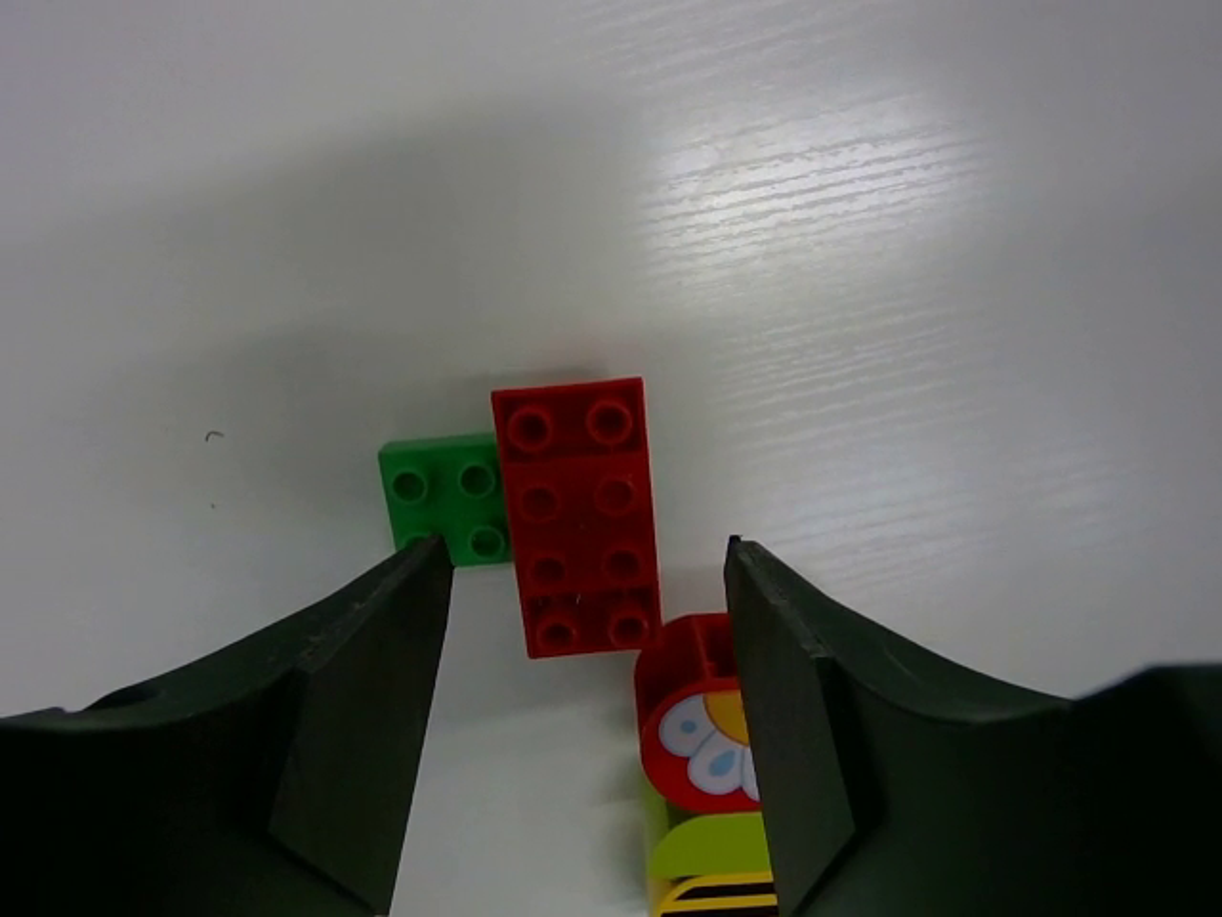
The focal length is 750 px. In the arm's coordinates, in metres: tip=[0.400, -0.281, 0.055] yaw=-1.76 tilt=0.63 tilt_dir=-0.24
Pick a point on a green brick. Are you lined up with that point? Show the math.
Green brick: at (440, 482)
Going straight down, the gripper lands at: (584, 530)
Gap right in the picture ≈ -0.034 m
Gap up in the picture ≈ 0.006 m
Picture right, in the arm's axes = (cos(yaw), sin(yaw)) = (cos(-1.76), sin(-1.76)) = (-0.188, -0.982)
Picture up, in the arm's axes = (-sin(yaw), cos(yaw)) = (0.982, -0.188)
Move = gap right * picture right + gap up * picture up = -0.034 * (-0.188, -0.982) + 0.006 * (0.982, -0.188) = (0.012, 0.032) m
New position = tip + move = (0.400, -0.281) + (0.012, 0.032) = (0.412, -0.249) m
Distance to move = sqrt(0.012^2 + 0.032^2) = 0.034 m
Lined up (within 0.02 m)? 0.034 >= 0.02, so no
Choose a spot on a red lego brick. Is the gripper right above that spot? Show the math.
Red lego brick: at (569, 440)
Going straight down, the gripper lands at: (584, 530)
Gap right in the picture ≈ -0.002 m
Gap up in the picture ≈ 0.020 m
Picture right, in the arm's axes = (cos(yaw), sin(yaw)) = (cos(-1.76), sin(-1.76)) = (-0.188, -0.982)
Picture up, in the arm's axes = (-sin(yaw), cos(yaw)) = (0.982, -0.188)
Move = gap right * picture right + gap up * picture up = -0.002 * (-0.188, -0.982) + 0.020 * (0.982, -0.188) = (0.020, -0.002) m
New position = tip + move = (0.400, -0.281) + (0.020, -0.002) = (0.420, -0.283) m
Distance to move = sqrt(0.020^2 + (-0.002)^2) = 0.02010 m
Lined up (within 0.02 m)? 0.02010 >= 0.02, so no
